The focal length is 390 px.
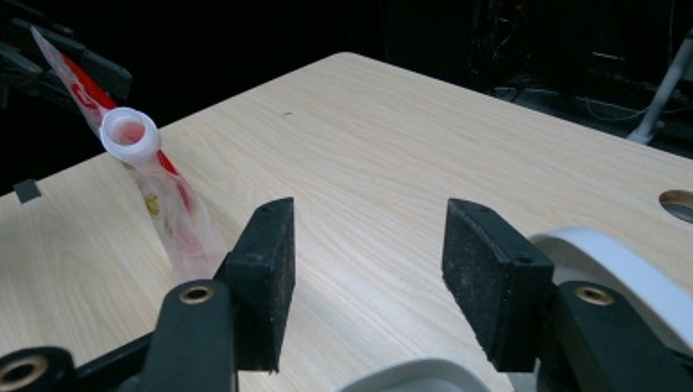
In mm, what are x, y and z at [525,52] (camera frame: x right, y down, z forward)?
(830, -665, 1836)

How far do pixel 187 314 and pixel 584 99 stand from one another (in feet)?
6.656

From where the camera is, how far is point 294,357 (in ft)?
0.894

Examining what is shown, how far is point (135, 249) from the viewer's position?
14.14 inches

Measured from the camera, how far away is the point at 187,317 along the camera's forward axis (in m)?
0.060

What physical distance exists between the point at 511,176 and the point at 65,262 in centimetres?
44.8

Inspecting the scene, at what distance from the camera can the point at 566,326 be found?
6.4 centimetres

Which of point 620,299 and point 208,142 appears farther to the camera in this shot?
point 208,142

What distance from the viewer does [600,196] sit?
0.385 metres

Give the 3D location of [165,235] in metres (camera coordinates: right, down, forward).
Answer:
(-0.101, 0.022, 0.214)

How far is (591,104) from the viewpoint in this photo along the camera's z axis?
66.55 inches

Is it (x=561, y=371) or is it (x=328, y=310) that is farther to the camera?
(x=328, y=310)

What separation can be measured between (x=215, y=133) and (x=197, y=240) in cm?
33.3

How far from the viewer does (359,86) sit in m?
0.593

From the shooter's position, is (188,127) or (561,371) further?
(188,127)

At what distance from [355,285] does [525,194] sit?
0.201 m

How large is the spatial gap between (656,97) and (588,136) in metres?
1.232

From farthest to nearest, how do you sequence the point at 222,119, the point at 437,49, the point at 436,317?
the point at 437,49 > the point at 222,119 > the point at 436,317

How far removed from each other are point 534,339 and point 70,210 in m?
0.472

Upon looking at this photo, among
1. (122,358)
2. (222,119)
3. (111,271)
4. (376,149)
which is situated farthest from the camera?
(222,119)

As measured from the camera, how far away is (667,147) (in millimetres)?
1430

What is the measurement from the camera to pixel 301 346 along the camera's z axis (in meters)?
0.279

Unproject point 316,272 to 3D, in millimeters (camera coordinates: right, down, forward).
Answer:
(-26, 66, 329)
